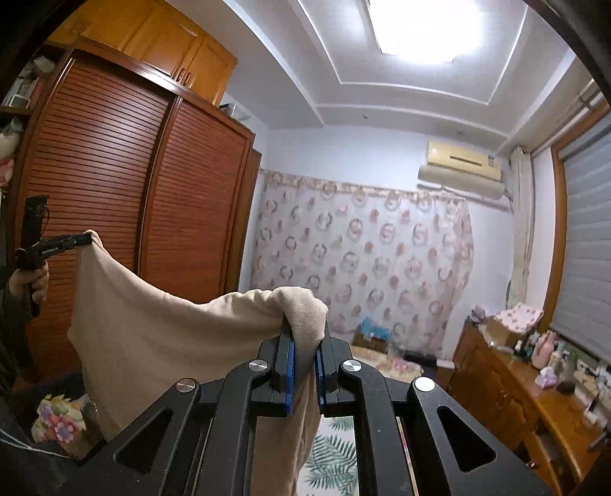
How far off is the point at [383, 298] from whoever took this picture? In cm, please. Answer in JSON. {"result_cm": 208.8}
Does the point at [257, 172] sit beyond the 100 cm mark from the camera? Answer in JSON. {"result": true}
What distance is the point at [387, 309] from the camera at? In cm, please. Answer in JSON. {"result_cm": 206.7}
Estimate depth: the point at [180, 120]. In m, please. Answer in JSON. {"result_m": 0.912}
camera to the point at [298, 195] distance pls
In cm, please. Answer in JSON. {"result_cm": 232.6}
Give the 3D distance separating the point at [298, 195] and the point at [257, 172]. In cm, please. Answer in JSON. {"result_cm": 55.0}
